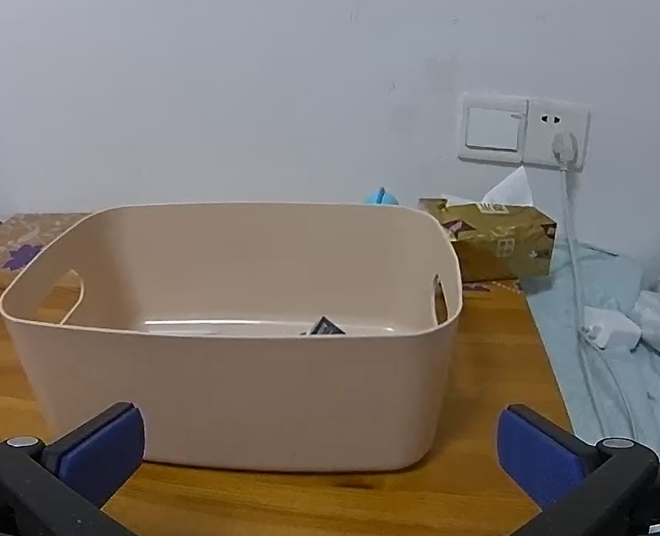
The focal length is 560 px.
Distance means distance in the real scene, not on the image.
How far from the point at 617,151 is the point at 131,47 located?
2.189ft

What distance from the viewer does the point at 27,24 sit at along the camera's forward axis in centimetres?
68.6

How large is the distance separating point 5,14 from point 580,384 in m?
0.887

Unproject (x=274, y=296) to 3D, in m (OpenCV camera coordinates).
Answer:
(-0.049, 0.025, 0.505)

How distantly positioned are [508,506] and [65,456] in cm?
31.0

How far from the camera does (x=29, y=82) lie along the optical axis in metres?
0.725

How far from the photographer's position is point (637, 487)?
75mm

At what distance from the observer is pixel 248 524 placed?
0.319 metres

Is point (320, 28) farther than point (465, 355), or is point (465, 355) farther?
point (320, 28)

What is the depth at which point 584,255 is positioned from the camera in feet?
2.394

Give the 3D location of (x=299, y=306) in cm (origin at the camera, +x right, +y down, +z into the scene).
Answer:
(-2.7, 3.5, 50.8)

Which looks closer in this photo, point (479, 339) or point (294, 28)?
point (479, 339)

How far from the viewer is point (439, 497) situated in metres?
0.339

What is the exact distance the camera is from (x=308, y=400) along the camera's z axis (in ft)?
1.025

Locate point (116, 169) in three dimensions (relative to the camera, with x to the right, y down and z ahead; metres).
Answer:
(-0.306, -0.143, 0.775)

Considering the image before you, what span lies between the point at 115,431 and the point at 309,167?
0.663 metres

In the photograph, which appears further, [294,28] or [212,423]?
[294,28]

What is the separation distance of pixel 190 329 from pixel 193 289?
38 mm

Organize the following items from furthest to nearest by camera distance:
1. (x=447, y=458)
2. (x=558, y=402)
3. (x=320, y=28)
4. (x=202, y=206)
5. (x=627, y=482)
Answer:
1. (x=320, y=28)
2. (x=202, y=206)
3. (x=558, y=402)
4. (x=447, y=458)
5. (x=627, y=482)

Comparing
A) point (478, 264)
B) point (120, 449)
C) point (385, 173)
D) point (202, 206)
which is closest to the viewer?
point (120, 449)

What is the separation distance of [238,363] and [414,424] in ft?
0.365

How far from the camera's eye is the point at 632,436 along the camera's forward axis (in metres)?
0.451

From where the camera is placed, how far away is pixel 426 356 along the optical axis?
0.993 feet
